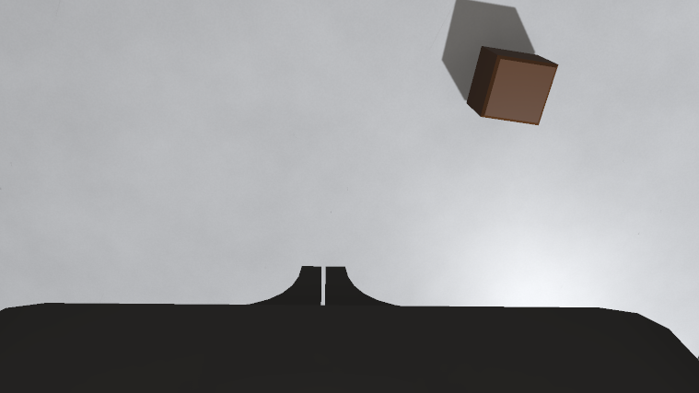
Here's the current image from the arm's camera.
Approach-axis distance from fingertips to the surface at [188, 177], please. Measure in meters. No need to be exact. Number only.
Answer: 0.13
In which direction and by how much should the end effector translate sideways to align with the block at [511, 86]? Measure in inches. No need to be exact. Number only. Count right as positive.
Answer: 3
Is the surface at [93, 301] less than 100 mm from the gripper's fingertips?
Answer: Nope
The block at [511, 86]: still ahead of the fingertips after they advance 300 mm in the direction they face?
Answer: Nope
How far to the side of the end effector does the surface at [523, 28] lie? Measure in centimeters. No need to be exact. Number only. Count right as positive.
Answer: 9
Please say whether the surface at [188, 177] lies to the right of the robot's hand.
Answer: Nope
